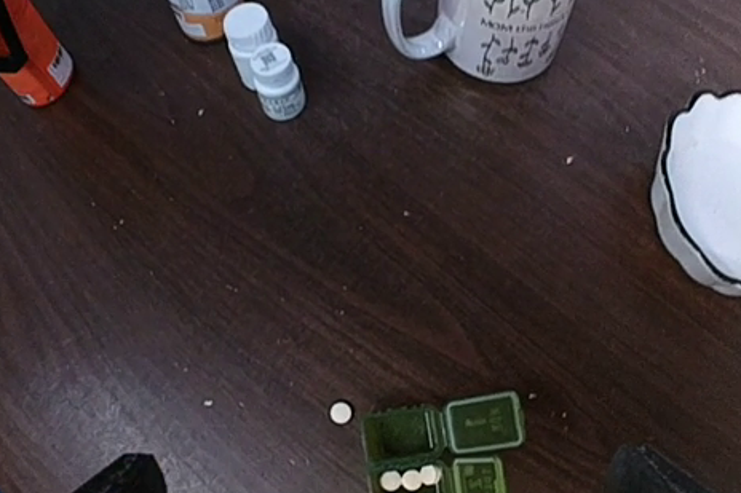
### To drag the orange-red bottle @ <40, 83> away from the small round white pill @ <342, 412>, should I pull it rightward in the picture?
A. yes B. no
B

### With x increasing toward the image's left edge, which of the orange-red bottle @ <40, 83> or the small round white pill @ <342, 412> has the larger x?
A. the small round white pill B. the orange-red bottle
B

